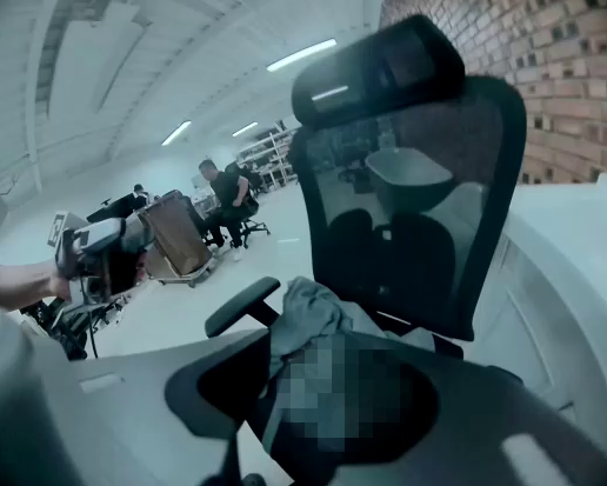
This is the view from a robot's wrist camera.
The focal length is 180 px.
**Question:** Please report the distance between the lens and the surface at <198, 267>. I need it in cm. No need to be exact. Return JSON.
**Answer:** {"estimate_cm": 212}

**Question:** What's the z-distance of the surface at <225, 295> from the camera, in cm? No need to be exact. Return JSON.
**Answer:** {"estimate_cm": 183}

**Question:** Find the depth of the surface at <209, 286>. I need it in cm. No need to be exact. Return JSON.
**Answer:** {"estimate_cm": 209}

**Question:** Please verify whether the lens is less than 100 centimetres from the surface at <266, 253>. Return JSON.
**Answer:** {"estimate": false}

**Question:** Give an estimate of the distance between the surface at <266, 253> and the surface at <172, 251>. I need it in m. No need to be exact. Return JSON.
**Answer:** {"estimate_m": 1.23}

